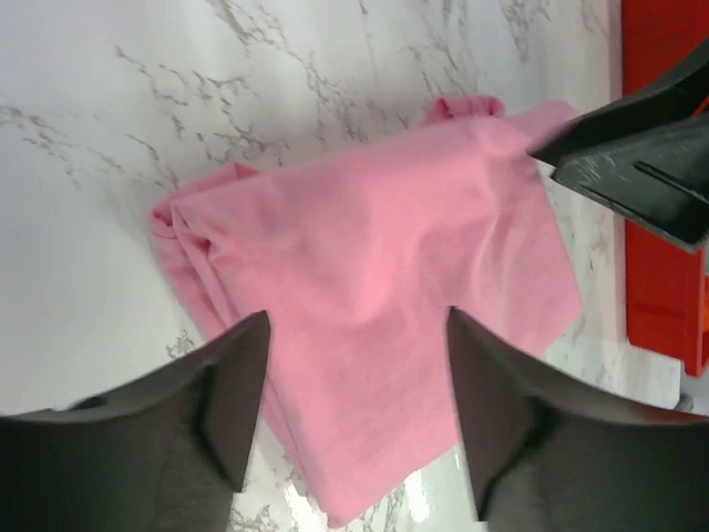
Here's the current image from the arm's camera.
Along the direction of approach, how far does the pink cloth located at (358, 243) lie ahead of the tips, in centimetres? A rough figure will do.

6

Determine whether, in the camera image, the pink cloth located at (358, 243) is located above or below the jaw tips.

Above

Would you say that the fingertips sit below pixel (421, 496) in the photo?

No

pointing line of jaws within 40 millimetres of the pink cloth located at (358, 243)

Yes

